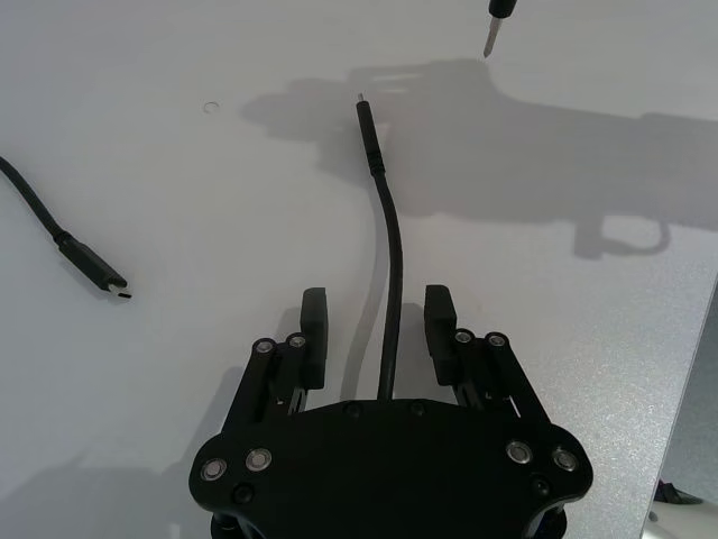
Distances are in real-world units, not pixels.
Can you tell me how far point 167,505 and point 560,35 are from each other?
308 mm

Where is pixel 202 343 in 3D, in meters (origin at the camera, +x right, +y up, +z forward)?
(-0.058, -0.027, 0.165)

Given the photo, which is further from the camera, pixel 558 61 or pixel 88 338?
pixel 558 61

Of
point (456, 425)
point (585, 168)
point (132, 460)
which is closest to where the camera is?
point (456, 425)

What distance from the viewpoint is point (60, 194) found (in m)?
0.192

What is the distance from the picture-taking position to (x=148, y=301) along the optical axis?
0.171 m

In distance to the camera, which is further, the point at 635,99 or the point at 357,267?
the point at 635,99

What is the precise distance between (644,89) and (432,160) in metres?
0.138

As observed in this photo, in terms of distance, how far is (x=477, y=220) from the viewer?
0.642 ft

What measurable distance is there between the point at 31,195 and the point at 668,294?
0.895 ft

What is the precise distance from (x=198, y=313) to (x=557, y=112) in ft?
0.665

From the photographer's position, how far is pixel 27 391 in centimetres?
15.5

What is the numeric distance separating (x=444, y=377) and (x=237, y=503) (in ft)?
0.259

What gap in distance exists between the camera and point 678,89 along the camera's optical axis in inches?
9.68

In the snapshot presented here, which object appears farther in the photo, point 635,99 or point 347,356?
point 635,99

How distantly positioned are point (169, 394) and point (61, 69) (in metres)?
0.185

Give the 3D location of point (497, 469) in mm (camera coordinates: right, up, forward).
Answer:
(30, -42, 93)

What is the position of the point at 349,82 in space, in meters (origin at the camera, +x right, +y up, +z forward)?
(-0.005, 0.099, 0.232)

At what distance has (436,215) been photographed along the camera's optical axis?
196 mm

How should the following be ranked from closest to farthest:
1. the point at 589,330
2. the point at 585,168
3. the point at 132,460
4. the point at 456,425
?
the point at 456,425, the point at 132,460, the point at 589,330, the point at 585,168

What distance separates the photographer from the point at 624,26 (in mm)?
271

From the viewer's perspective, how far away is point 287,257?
0.184m

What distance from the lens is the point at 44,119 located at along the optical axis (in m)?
0.210
